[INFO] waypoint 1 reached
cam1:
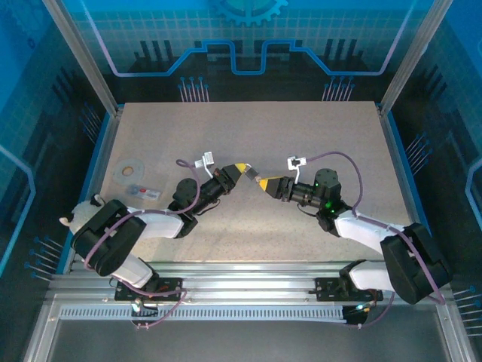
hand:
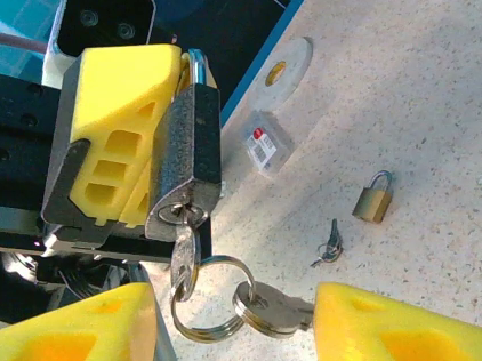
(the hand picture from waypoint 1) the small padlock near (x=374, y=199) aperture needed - 2.3 cm
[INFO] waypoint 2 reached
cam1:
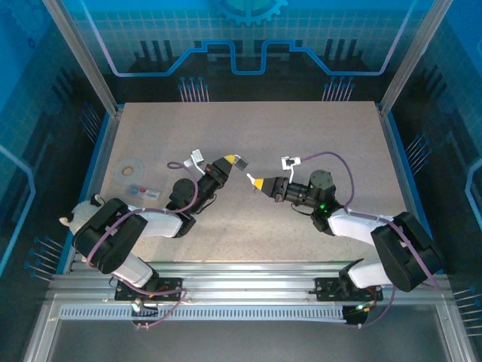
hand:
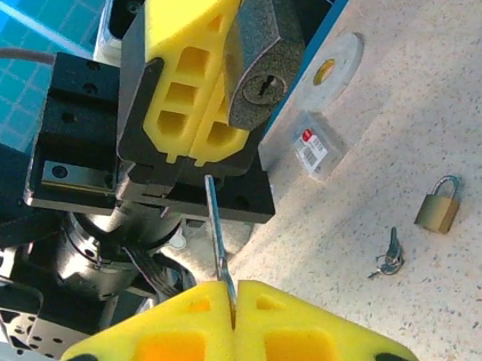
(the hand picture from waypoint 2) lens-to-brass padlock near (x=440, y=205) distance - 30.8 cm
